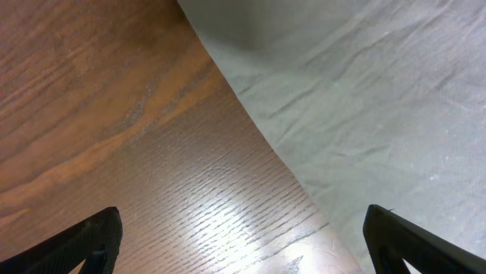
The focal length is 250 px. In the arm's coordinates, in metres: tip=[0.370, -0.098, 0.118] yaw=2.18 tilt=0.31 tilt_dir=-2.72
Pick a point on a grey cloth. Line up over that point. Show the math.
Grey cloth: at (355, 74)
Spot straight below the gripper: (233, 158)
Error right in the image ≈ 0.095 m
Error up in the image ≈ 0.069 m
Image right, in the arm's axes = (cos(yaw), sin(yaw)) = (cos(2.18), sin(2.18)) = (-0.572, 0.820)
Image up, in the arm's axes = (-sin(yaw), cos(yaw)) = (-0.820, -0.572)
Move = error right × image right + error up × image up = 0.095 × (-0.572, 0.820) + 0.069 × (-0.820, -0.572) = (-0.111, 0.038) m
New position = tip + move = (0.370, -0.098) + (-0.111, 0.038) = (0.259, -0.060) m
Length of the move = √((-0.111)² + 0.038²) = 0.117 m
Lined up already (within 0.02 m)? 0.117 ≥ 0.02, so no
